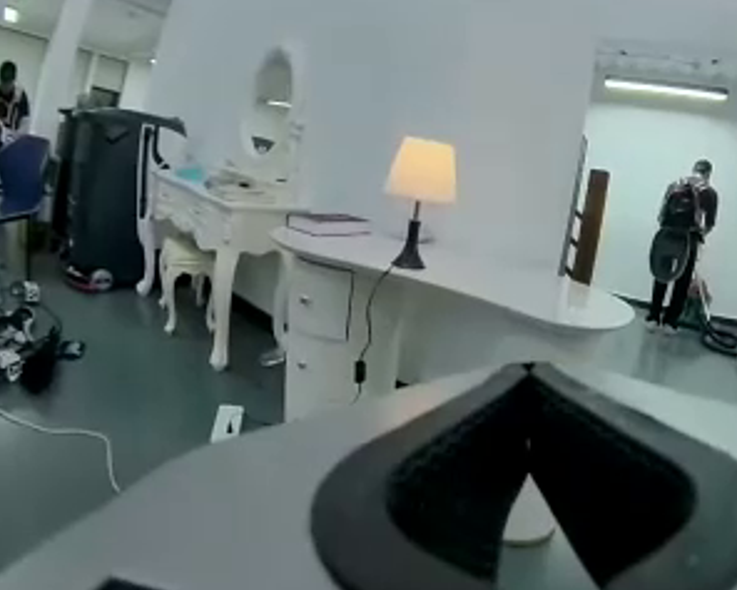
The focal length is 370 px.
Q1. What's the depth to the lamp near x=422, y=170 in m?
A1. Somewhere near 0.95 meters.

Q2. How far is point x=230, y=3 from where the picture was taken in m?
A2. It's 2.31 meters away.

Q3. How far does the camera sit from point x=461, y=175 in m?
A3. Its depth is about 1.40 meters.

Q4. Would you say point x=262, y=100 or point x=260, y=242 is farther from the camera?
A4. Point x=262, y=100, it's more distant.

Q5. Which one is farther, camera-wise: point x=526, y=349 or point x=260, y=155?
A5. Point x=260, y=155 is the more distant one.

Q6. Depth of point x=648, y=287 from the viewer in m?
A6. It's 3.09 meters away.

